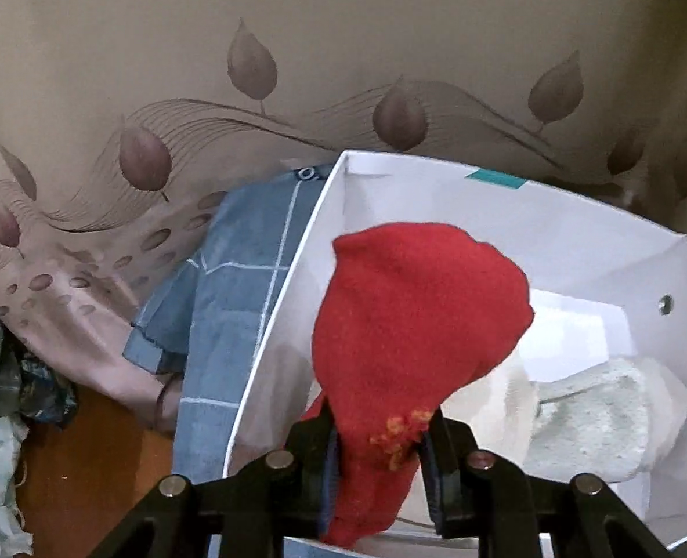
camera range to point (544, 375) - 25.4 cm
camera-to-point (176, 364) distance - 44.5 cm
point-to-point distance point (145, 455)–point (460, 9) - 90.2 cm
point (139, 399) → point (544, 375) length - 56.0 cm
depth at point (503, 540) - 4.5 cm
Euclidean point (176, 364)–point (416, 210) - 38.0 cm
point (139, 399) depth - 48.4 cm
